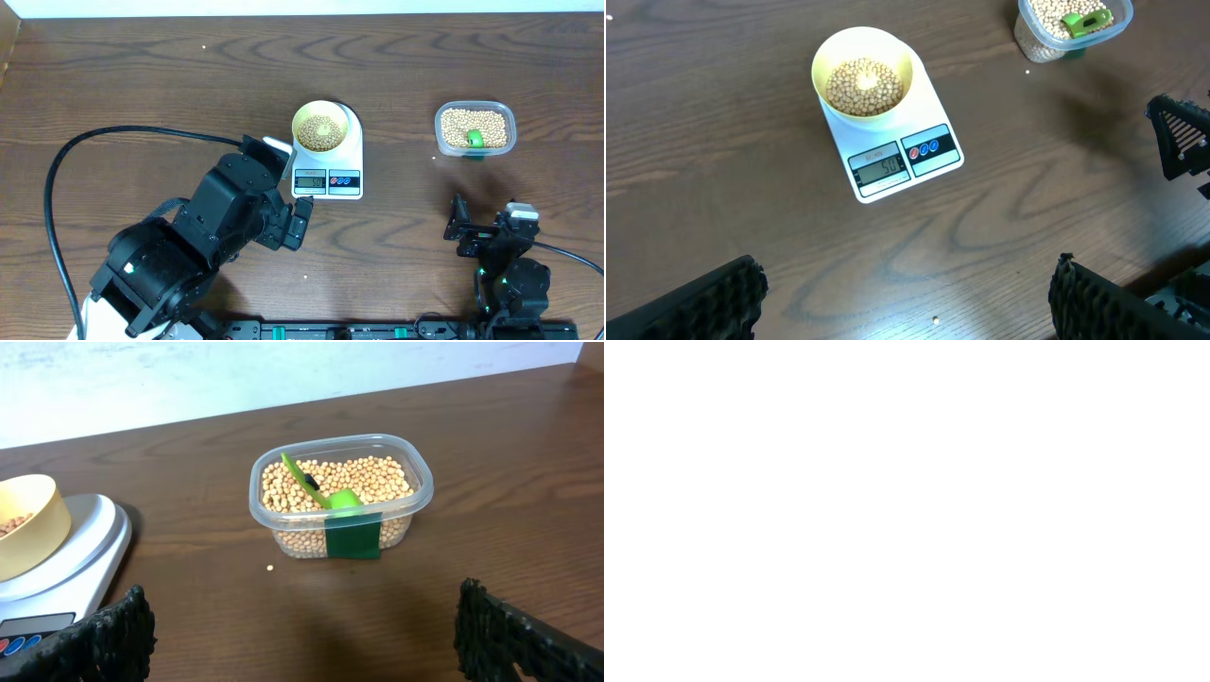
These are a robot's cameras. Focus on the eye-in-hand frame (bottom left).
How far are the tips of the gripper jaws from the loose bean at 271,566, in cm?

20.4

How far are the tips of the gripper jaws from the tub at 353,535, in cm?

17.1

